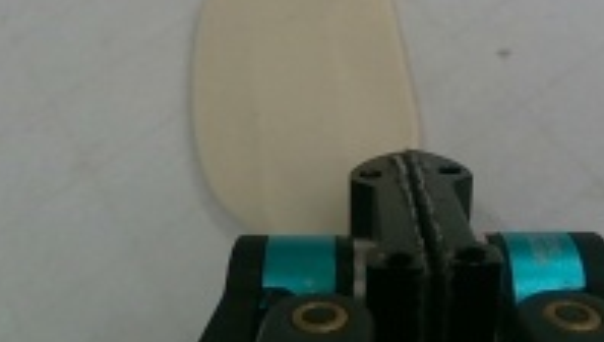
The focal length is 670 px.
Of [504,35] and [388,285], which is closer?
[388,285]

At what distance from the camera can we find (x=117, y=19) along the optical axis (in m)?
0.141

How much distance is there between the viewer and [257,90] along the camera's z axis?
0.128m

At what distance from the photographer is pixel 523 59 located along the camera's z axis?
0.398ft

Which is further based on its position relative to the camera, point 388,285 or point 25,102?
point 25,102

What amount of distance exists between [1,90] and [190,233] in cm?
5.4

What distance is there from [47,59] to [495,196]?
94 mm

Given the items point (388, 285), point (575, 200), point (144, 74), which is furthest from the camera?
point (144, 74)

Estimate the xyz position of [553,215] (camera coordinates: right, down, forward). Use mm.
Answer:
(42, 7, 107)

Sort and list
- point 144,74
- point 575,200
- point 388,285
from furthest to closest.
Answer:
point 144,74
point 575,200
point 388,285

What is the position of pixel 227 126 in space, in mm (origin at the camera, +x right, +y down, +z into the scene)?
(-14, -8, 125)

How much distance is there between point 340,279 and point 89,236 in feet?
0.204

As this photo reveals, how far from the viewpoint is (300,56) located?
0.425 ft

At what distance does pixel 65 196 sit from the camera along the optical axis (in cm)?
12.4

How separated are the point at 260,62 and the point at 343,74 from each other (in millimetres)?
17

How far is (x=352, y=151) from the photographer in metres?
0.116

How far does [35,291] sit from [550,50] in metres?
0.102

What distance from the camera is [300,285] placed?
74 millimetres

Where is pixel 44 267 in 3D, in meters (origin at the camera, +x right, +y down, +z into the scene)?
(-0.045, 0.017, 0.119)

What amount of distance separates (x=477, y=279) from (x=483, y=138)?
5.1cm

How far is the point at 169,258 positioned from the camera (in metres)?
0.116

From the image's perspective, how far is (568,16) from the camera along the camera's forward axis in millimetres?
124

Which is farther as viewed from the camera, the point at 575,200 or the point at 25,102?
the point at 25,102
